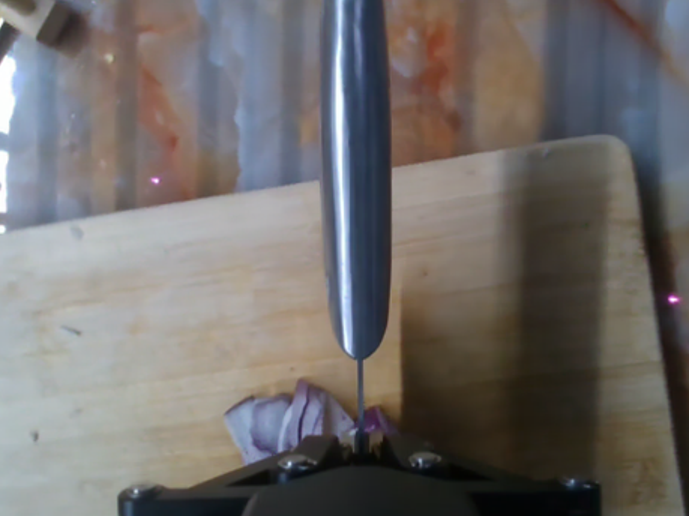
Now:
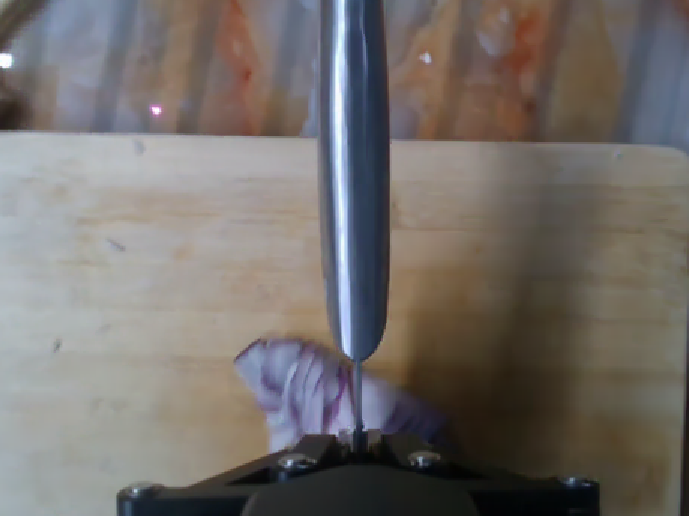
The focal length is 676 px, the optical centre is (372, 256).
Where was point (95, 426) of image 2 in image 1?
[83, 512]
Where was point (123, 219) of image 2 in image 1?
[76, 304]
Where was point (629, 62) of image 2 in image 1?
[547, 56]
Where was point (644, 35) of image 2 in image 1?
[557, 26]
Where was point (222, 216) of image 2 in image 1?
[170, 284]
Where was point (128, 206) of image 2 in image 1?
[78, 290]
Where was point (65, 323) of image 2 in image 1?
[38, 414]
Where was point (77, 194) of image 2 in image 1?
[29, 287]
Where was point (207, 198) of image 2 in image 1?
[152, 269]
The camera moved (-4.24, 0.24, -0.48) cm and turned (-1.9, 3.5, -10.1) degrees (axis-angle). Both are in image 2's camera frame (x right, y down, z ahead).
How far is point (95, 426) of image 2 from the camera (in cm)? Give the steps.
Match in image 1: (83, 512)
Lens distortion: small
Corrected for the turn = (83, 512) rotated by (1.9, -3.5, 10.1) degrees = (-3, 435)
Shift in x = -3 - 95 = -98 px
Pixels from centre = -3 - 372 = -375 px
Depth = (focal length * move right - pixels from centre * move ahead) / shift = (676 * (-4.24) - (-375) * (-0.48)) / (-98) = (-2866.24 - 180) / (-98) = -3046.24 / (-98) = 31.1 cm
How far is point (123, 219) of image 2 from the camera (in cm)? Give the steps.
Match in image 1: (76, 304)
Lens distortion: small
Corrected for the turn = (76, 304) rotated by (1.9, -3.5, 10.1) degrees = (24, 225)
Shift in x = 24 - 123 = -99 px
Pixels from centre = 24 - 372 = -348 px
Depth = (focal length * move right - pixels from centre * move ahead) / shift = (676 * (-4.24) - (-348) * (-0.48)) / (-99) = (-2866.24 - 167.04) / (-99) = -3033.28 / (-99) = 30.6 cm
